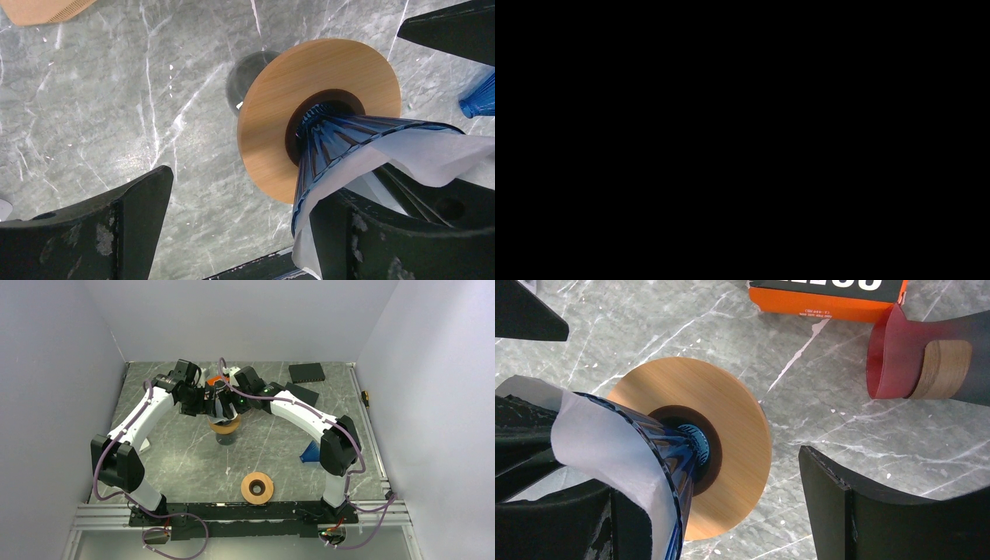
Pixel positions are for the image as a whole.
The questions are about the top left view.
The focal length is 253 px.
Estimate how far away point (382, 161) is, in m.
0.10
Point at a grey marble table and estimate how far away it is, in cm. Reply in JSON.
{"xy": [87, 105], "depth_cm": 25.7}
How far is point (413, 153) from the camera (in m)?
0.09
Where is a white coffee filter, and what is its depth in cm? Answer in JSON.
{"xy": [432, 154], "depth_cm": 8.4}
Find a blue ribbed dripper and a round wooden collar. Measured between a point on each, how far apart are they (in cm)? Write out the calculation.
Blue ribbed dripper: pixel (332, 140), depth ≈ 12.8 cm
Round wooden collar: pixel (280, 111), depth ≈ 15.7 cm
Difference in the image plane ≈ 2.9 cm
Depth difference = 15.7 - 12.8 = 2.9 cm
Straight-line distance = √(difference in the image plane² + depth difference²) = √(2.9² + 2.9²) = 4.1 cm
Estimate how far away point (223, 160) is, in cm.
32.3
